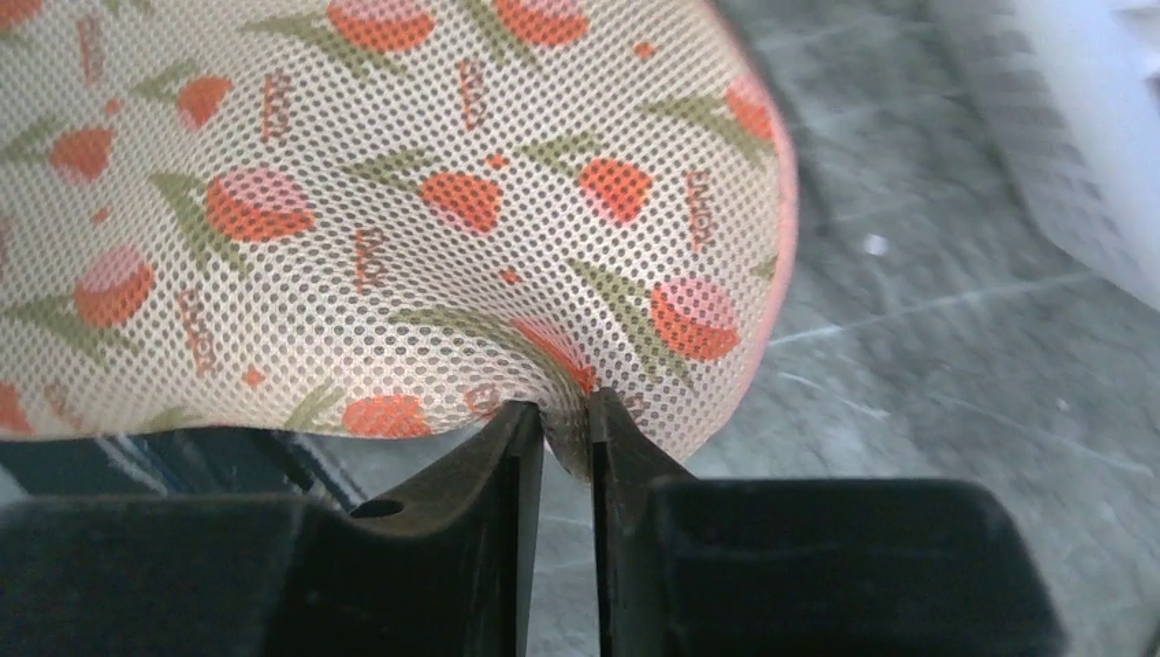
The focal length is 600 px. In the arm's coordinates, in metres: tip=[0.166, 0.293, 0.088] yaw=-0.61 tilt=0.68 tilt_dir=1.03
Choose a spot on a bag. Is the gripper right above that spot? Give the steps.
Bag: at (411, 207)
Going straight down, the gripper lands at: (567, 400)
Gap right in the picture: about -0.043 m
Gap up in the picture: about 0.048 m
Picture right, in the arm's axes = (cos(yaw), sin(yaw)) = (cos(-0.61), sin(-0.61)) = (0.820, -0.573)
Picture up, in the arm's axes = (-sin(yaw), cos(yaw)) = (0.573, 0.820)
Move = gap right * picture right + gap up * picture up = -0.043 * (0.820, -0.573) + 0.048 * (0.573, 0.820) = (-0.008, 0.064) m
New position = tip + move = (0.166, 0.293) + (-0.008, 0.064) = (0.158, 0.357) m
Length of the move = sqrt((-0.008)^2 + 0.064^2) = 0.064 m
Lined up (within 0.02 m)? 0.064 >= 0.02, so no
